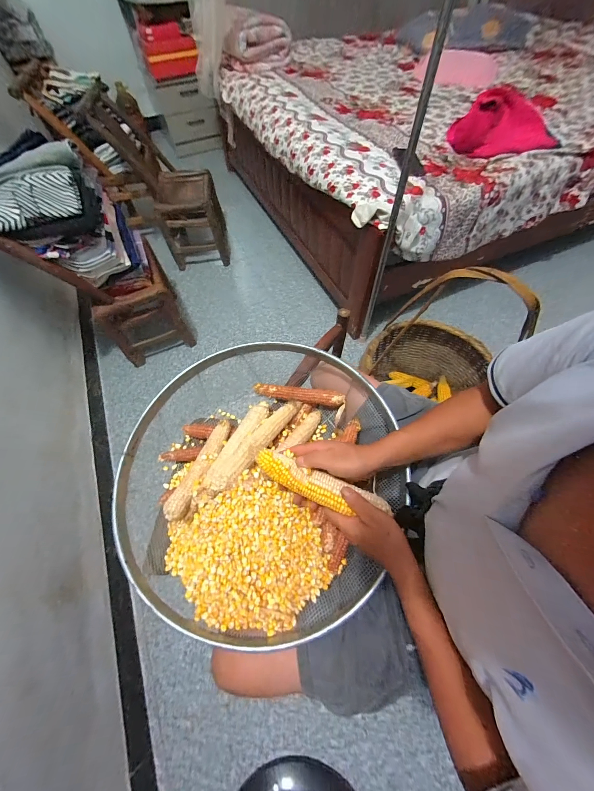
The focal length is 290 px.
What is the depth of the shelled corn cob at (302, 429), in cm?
58.8
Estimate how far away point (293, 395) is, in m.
0.602
